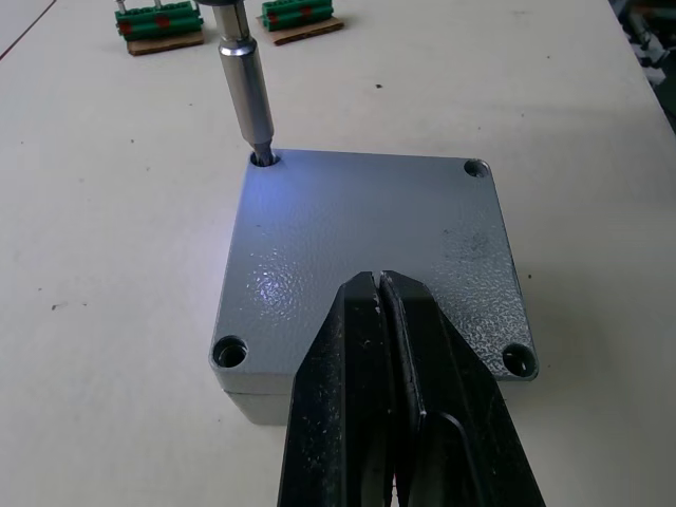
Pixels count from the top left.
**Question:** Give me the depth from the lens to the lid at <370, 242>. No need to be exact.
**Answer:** The camera is 0.12 m from the lid at <370, 242>.

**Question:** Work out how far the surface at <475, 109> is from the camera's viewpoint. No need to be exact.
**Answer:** Depth: 0.23 m.

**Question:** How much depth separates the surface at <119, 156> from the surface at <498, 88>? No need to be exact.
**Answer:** It's 0.04 m deeper.

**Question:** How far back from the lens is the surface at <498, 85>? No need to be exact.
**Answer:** Its depth is about 0.25 m.

